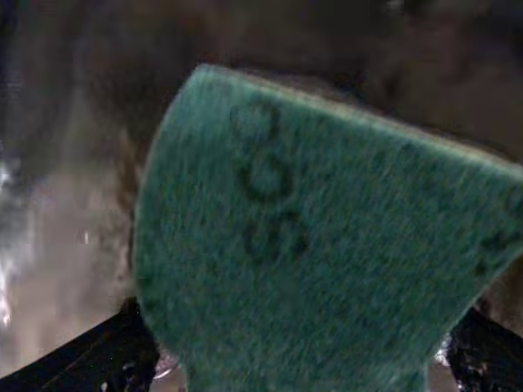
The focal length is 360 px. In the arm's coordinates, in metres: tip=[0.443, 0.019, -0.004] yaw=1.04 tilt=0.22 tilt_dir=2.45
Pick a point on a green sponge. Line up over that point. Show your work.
Green sponge: pixel (331, 250)
Going straight down, the gripper lands at: (299, 322)
Gap right in the picture ≈ 0.005 m
Gap up in the picture ≈ 0.032 m
Picture right, in the arm's axes = (cos(yaw), sin(yaw)) = (cos(1.04), sin(1.04)) = (0.506, 0.862)
Picture up, in the arm's axes = (-sin(yaw), cos(yaw)) = (-0.862, 0.506)
Move = gap right × picture right + gap up × picture up = 0.005 × (0.506, 0.862) + 0.032 × (-0.862, 0.506) = (-0.025, 0.021) m
New position = tip + move = (0.443, 0.019) + (-0.025, 0.021) = (0.418, 0.040) m
Distance to move = √((-0.025)² + 0.021²) = 0.033 m
Lined up before the move (within 0.02 m)? 0.033 ≥ 0.02, so no
